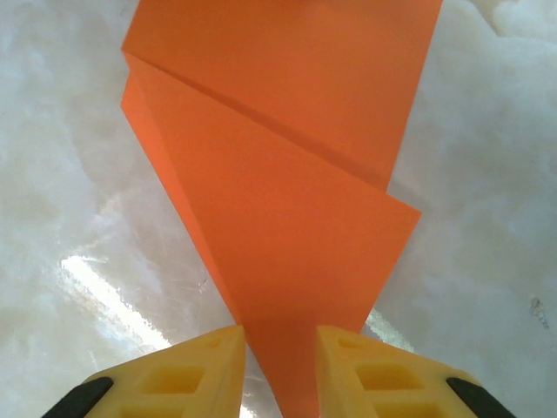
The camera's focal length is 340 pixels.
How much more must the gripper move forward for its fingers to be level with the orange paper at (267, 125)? approx. 5.4 centimeters
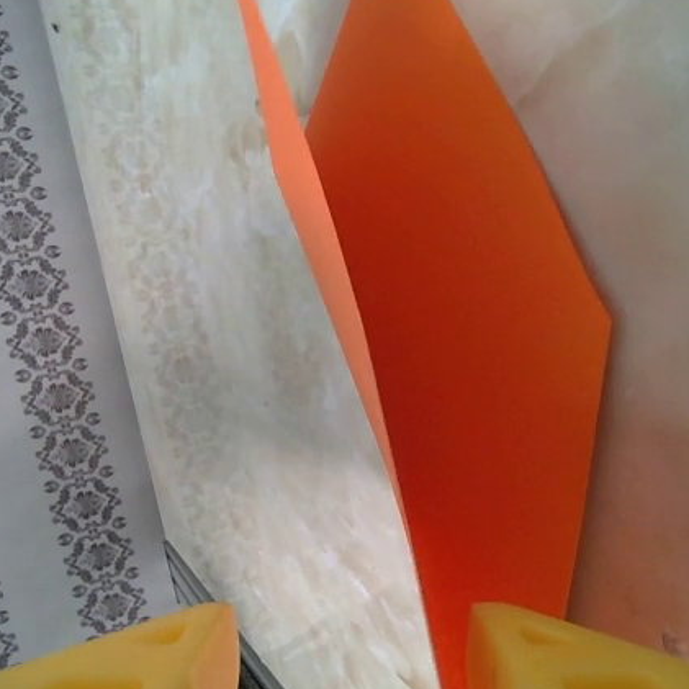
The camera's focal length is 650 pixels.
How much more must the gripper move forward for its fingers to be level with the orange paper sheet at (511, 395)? approx. 4.3 centimeters
